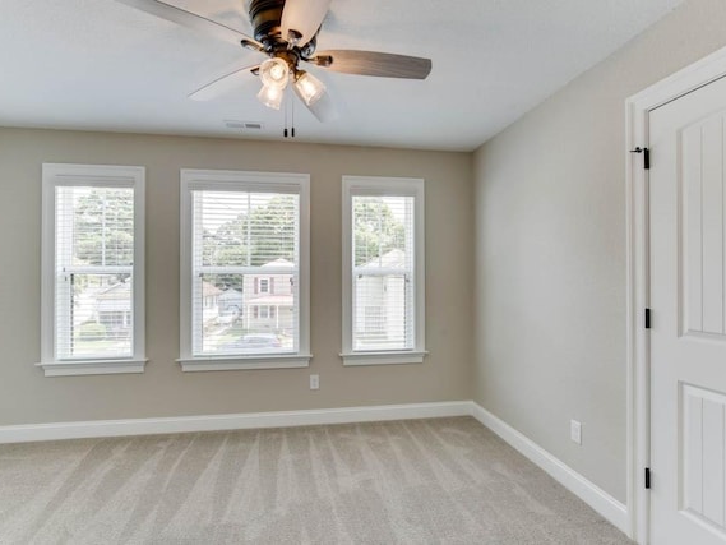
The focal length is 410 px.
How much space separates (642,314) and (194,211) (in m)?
3.25

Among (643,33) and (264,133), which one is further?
(264,133)

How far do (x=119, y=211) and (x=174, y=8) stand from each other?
8.10 feet

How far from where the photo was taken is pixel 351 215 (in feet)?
12.3

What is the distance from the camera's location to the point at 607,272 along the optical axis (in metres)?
2.27

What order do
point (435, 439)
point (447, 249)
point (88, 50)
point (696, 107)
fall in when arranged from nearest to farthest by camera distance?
point (696, 107)
point (88, 50)
point (435, 439)
point (447, 249)

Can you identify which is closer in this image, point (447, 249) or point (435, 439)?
point (435, 439)

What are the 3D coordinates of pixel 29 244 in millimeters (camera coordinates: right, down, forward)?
(-2653, -223, 3264)

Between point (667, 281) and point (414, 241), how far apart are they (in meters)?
2.18

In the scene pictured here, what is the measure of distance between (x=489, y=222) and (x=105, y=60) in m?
2.97

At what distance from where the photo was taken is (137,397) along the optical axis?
11.2 feet

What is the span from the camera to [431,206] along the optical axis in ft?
12.7

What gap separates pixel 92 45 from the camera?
2113 mm

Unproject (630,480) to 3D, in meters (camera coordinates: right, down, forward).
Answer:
(1.36, 1.06, 2.10)

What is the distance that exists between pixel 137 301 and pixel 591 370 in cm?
336

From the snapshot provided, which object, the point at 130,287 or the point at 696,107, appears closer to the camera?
the point at 696,107

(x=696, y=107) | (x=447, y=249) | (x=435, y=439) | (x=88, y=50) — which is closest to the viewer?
(x=696, y=107)

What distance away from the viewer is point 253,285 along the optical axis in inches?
142

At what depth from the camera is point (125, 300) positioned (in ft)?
11.2

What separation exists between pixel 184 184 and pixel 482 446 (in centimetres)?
322

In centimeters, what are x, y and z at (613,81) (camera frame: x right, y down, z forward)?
(134, -103, 222)

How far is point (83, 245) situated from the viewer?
3.36 meters

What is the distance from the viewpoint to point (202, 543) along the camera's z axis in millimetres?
2039
